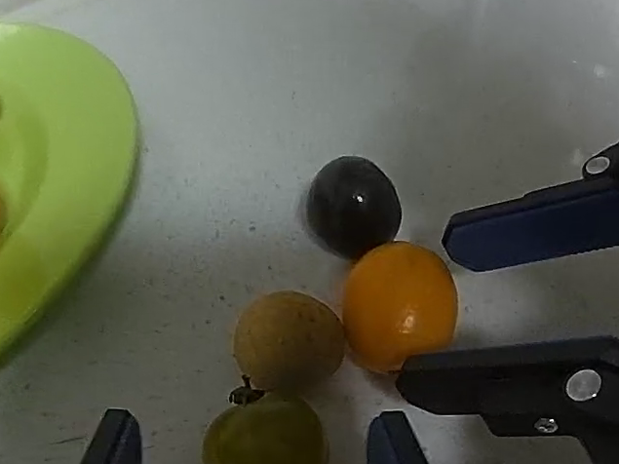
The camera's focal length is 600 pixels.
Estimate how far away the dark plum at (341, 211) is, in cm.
18.4
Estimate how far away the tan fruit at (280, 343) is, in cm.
14.9
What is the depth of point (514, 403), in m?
0.11
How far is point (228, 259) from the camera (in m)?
0.18
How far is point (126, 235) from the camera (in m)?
0.19
